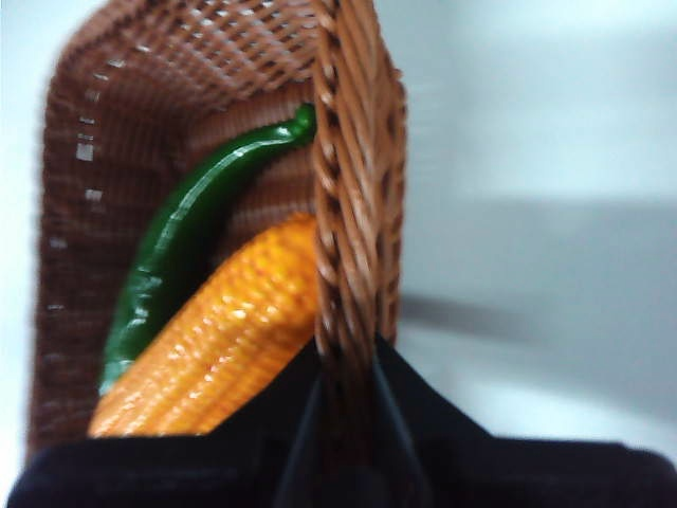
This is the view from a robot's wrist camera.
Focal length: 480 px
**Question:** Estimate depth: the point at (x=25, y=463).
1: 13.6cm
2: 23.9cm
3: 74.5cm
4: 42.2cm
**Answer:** 2

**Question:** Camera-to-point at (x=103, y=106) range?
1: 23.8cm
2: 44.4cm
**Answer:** 1

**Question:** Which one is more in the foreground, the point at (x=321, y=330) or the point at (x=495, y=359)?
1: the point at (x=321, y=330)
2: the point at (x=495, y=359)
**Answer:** 1

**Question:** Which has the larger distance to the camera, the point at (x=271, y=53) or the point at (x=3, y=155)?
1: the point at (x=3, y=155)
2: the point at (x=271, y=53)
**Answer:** 1

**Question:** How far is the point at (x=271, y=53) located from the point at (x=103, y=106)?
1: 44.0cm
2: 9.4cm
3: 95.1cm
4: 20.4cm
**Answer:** 2

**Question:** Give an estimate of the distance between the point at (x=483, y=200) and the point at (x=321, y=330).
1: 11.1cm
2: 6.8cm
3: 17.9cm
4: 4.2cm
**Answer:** 1

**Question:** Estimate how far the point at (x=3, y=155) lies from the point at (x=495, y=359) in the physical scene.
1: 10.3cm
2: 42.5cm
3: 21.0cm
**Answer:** 2

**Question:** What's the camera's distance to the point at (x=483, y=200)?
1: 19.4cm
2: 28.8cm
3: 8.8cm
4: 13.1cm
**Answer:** 1

